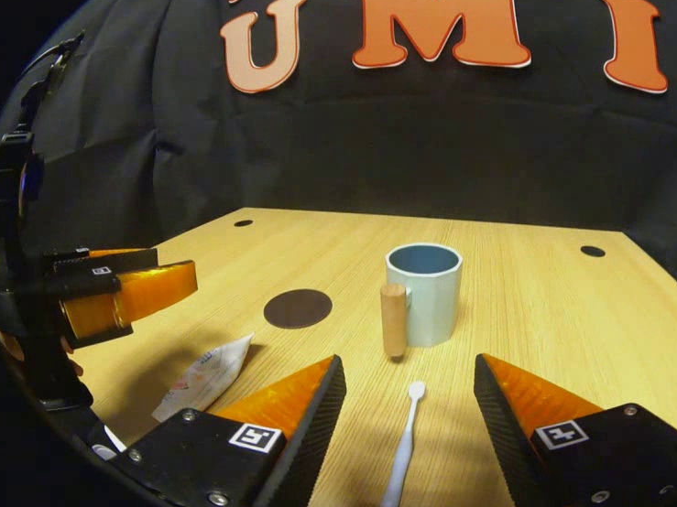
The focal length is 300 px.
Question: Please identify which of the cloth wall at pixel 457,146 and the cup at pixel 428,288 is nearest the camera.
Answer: The cup is in front.

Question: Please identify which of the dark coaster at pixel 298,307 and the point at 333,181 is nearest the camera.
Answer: The dark coaster at pixel 298,307 is in front.

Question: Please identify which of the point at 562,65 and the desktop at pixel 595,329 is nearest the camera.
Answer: The desktop at pixel 595,329 is in front.

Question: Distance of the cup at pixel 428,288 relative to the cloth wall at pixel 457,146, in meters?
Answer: Approximately 0.446 m.

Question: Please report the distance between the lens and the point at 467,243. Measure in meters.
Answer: Its depth is about 0.486 m.

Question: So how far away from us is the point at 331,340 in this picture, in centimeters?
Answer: Roughly 29.3 cm.

